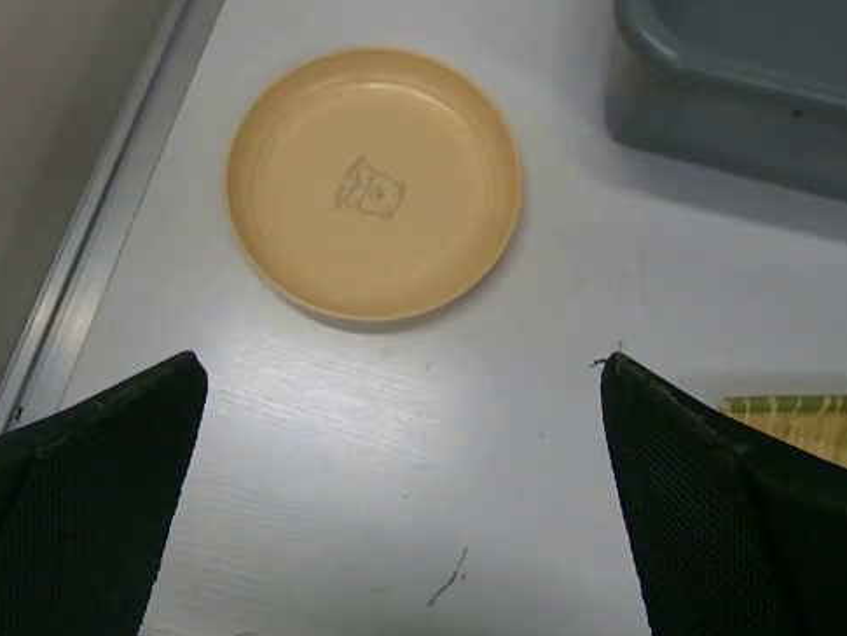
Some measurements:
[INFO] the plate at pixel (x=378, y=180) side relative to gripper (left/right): left
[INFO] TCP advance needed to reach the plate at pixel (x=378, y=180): 0.276 m
